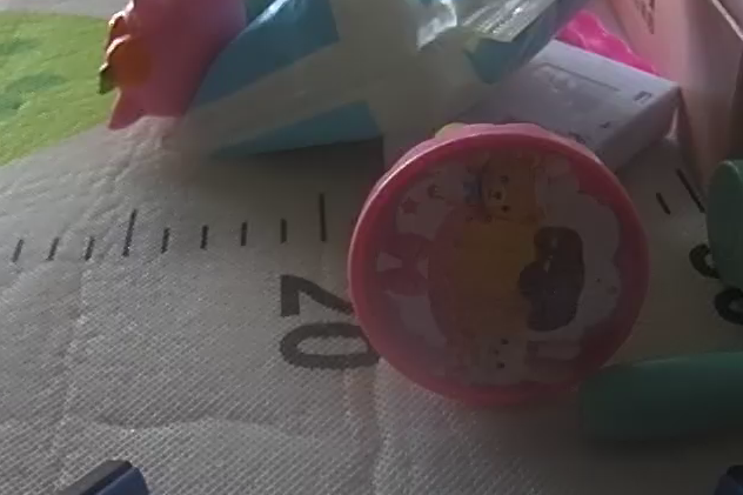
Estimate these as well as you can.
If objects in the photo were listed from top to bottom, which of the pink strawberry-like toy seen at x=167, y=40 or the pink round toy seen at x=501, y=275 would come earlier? The pink strawberry-like toy.
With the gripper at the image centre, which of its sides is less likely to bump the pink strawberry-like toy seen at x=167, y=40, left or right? Right.
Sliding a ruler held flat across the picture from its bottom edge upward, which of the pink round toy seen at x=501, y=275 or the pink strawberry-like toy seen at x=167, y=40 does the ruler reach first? The pink round toy.
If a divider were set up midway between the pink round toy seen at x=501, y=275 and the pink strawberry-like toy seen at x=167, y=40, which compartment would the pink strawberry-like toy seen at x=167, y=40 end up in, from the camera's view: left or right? Left.
